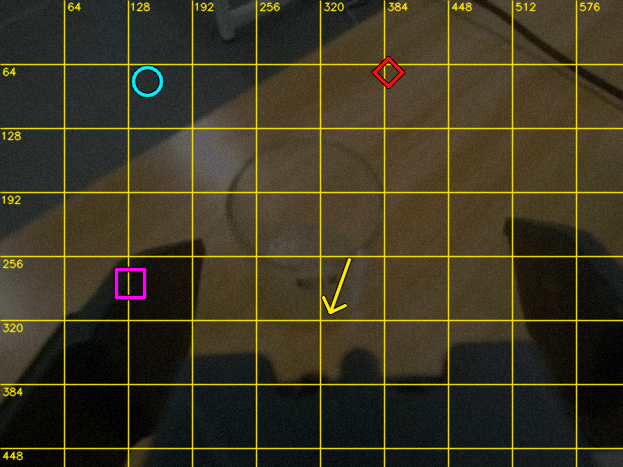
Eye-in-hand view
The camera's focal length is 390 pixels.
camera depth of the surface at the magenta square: 89 millimetres
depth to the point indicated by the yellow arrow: 213 millimetres
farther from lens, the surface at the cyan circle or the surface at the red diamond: The surface at the cyan circle
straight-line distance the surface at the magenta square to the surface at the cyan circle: 1715 millimetres
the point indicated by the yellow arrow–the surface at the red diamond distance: 234 millimetres
